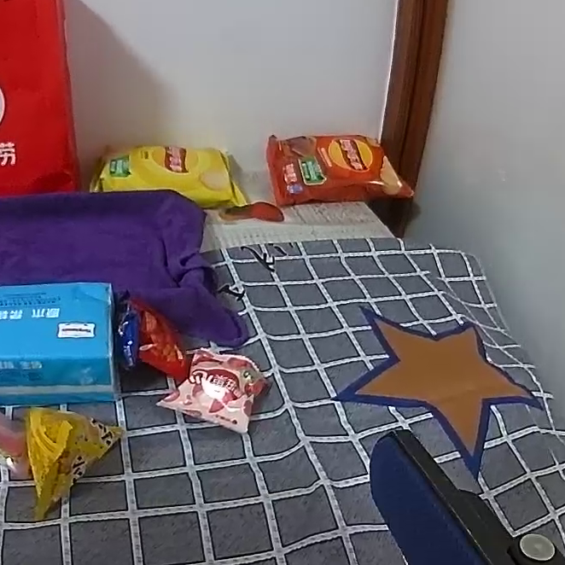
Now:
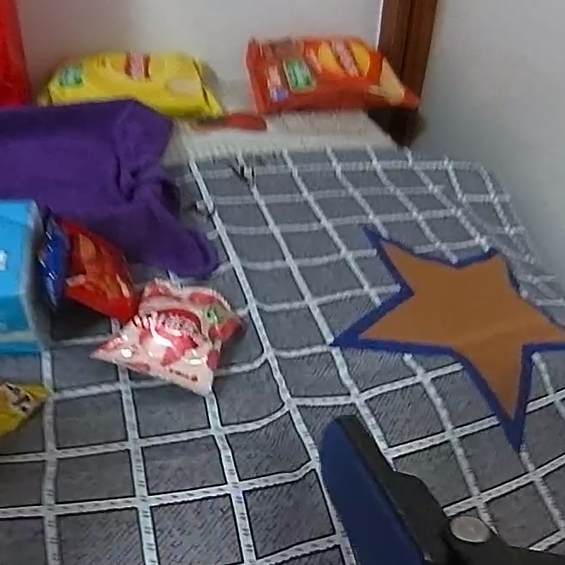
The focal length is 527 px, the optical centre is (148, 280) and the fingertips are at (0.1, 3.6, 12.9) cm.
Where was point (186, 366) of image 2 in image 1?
[228, 413]
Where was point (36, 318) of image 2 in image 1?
[115, 375]
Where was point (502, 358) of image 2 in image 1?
[466, 408]
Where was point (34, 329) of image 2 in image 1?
[113, 383]
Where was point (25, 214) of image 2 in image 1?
[104, 294]
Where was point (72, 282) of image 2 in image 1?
[143, 348]
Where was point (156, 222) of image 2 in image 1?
[200, 302]
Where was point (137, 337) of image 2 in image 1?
[191, 391]
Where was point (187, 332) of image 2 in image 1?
[229, 388]
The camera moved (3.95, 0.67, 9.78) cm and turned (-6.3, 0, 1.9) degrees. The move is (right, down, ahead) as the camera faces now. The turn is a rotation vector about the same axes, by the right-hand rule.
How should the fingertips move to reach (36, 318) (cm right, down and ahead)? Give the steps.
In image 1: (115, 375)
Lens distortion: small
Without the rotation = (115, 375) rotated by (6.3, 0, -1.9) degrees = (118, 317)
Parallax in x = 118 − 36 = 82 px
Pixels from centre = 118 − 148 = -30 px
Depth = (focal length × move right − pixels from centre × move ahead) / parallax = (527 × 3.95 − (-30) × 9.78) / 82 = (2081.65 − (-293.4)) / 82 = 2375.05 / 82 = 29.0 cm
Right of the camera ≈ -6.3 cm
Down from the camera ≈ 2.1 cm
Offset = (right, down, depth) − fingertips = (-6.3, 2.1, 29.0) − (0.1, 3.6, 12.9) = (-6.4, -1.5, 16.1) cm
If I closed now, would that point be between the fingertips? no
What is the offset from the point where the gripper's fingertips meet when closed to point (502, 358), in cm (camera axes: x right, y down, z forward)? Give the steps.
In image 1: (466, 408)
Lens distortion: noticeable, but triangulation still works here
Without the rotation = (466, 408) rotated by (6.3, 0, -1.9) degrees = (463, 338)
Parallax in x = 463 − 502 = -39 px
Pixels from centre = 463 − 148 = 315 px
Depth = (focal length × move right − pixels from centre × move ahead) / parallax = (527 × 3.95 − 315 × 9.78) / (-39) = (2081.65 − 3080.7) / (-39) = -999.05 / (-39) = 25.6 cm
Right of the camera ≈ 20.8 cm
Down from the camera ≈ 4.6 cm
Offset = (right, down, depth) − fingertips = (20.8, 4.6, 25.6) − (0.1, 3.6, 12.9) = (20.7, 1.0, 12.7) cm
If I closed now, would that point be between the fingertips? no
